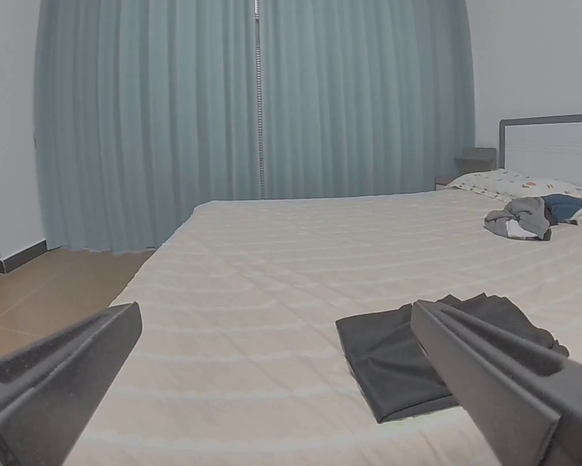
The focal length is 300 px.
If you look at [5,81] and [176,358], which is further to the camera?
[5,81]

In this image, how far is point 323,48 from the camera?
1693 millimetres

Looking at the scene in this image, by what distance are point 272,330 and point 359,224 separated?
2.382 ft

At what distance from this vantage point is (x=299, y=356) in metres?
0.448

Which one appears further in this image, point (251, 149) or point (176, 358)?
point (251, 149)

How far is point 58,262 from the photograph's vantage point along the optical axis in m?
1.681

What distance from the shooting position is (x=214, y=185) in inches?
73.58

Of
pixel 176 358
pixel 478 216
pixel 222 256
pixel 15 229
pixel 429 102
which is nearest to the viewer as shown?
pixel 176 358

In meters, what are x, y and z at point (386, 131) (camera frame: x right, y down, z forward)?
(0.675, -0.681, 1.928)

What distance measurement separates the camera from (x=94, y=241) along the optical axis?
189.4 centimetres

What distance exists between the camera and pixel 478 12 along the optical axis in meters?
1.625

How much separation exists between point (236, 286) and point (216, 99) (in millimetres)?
1452

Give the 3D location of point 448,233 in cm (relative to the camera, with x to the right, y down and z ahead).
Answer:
(54.3, 2.0, 97.2)

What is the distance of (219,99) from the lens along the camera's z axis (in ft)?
5.599

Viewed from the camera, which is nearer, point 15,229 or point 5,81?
point 5,81

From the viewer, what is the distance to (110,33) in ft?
4.801

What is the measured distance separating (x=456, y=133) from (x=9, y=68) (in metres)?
3.221

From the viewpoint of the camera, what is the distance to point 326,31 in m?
1.658

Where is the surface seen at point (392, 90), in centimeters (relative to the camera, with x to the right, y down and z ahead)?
(72.2, -95.5, 182.8)

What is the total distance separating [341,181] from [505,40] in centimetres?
154.8

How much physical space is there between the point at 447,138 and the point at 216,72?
175.9 centimetres

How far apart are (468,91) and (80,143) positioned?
9.529ft

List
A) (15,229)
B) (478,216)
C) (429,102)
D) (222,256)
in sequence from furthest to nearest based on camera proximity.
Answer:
(429,102), (15,229), (478,216), (222,256)
